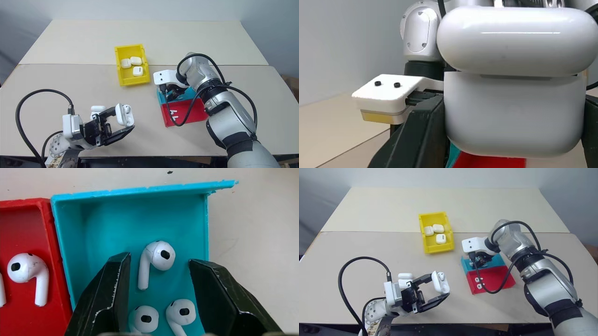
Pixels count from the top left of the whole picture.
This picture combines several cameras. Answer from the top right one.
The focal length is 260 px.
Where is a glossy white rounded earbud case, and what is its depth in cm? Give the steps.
Location: (514, 79)
Opposite edges: (516, 157), (519, 8)
Span in pixels = sqrt((519 - 516)^2 + (157 - 8)^2) = 149 px
Real span: about 5.0 cm
Depth = focal length * real span / span in pixels = 260 * 5.0 / 149 = 8.7 cm
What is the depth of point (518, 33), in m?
0.075
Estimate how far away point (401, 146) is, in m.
0.066
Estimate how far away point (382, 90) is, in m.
0.211
